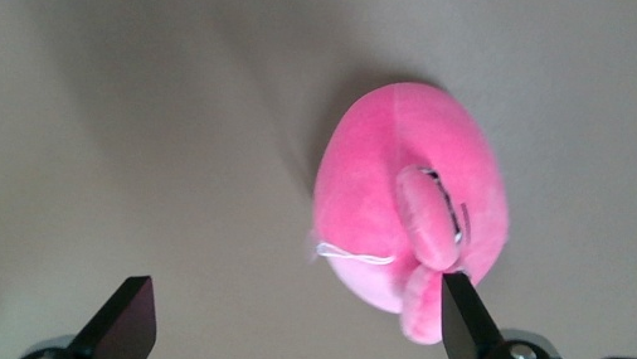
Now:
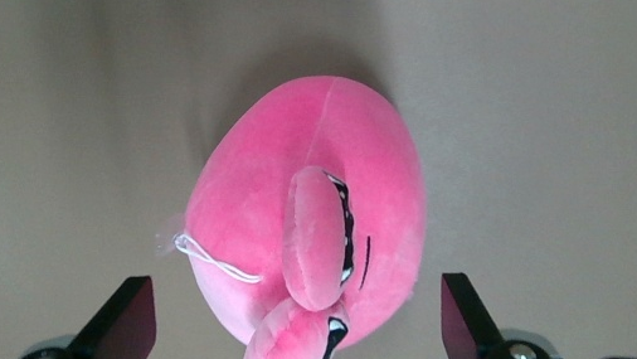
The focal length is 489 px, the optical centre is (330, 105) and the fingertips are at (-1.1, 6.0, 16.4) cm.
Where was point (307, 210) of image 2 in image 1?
[418, 200]
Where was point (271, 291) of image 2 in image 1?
[404, 265]
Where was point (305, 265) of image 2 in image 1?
[430, 239]
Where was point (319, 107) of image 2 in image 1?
[392, 115]
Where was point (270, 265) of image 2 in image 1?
[396, 246]
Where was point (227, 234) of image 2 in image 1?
[356, 234]
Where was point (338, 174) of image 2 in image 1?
[426, 165]
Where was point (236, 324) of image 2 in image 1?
[381, 298]
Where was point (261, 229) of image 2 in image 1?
[381, 223]
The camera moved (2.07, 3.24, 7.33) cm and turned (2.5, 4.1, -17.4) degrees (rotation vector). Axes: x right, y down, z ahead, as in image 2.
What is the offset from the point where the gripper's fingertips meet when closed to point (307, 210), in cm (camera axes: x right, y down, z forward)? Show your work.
Same point in image 1: (418, 200)
Lens distortion: small
Corrected for the turn = (418, 200) rotated by (-2.5, -4.1, 17.4) degrees = (348, 238)
Disparity in x = 348 - 307 = 41 px
Pixels from centre = 348 - 330 = 18 px
Depth = (focal length × move right - pixels from centre × move ahead) / disparity = (489 × 2.07 - 18 × 7.33) / 41 = (1012.23 - 131.94) / 41 = 880.29 / 41 = 21.5 cm
Right of the camera = (x - centre x) × depth / focal length = (307 - 330) × 21.5 / 489 = -1.0 cm
Down from the camera = (y - centre y) × depth / focal length = (210 - 105) × 21.5 / 489 = 4.6 cm
From the fingertips = (right, down, depth) - fingertips = (-1.0, 4.6, 21.5) - (-1.1, 6.0, 16.4) = (0.1, -1.4, 5.1) cm
Would closing now pinch that exact spot? no
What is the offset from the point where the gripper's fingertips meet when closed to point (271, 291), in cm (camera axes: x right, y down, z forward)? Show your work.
Same point in image 1: (404, 265)
Lens distortion: small
Corrected for the turn = (404, 265) rotated by (-2.5, -4.1, 17.4) degrees = (315, 298)
Disparity in x = 315 - 271 = 44 px
Pixels from centre = 315 - 330 = -15 px
Depth = (focal length × move right - pixels from centre × move ahead) / disparity = (489 × 2.07 - (-15) × 7.33) / 44 = (1012.23 - (-109.95)) / 44 = 1122.18 / 44 = 25.5 cm
Right of the camera = (x - centre x) × depth / focal length = (271 - 330) × 25.5 / 489 = -3.1 cm
Down from the camera = (y - centre y) × depth / focal length = (291 - 105) × 25.5 / 489 = 9.7 cm
From the fingertips = (right, down, depth) - fingertips = (-3.1, 9.7, 25.5) - (-1.1, 6.0, 16.4) = (-2.0, 3.7, 9.1) cm
Would closing now pinch that exact spot? no
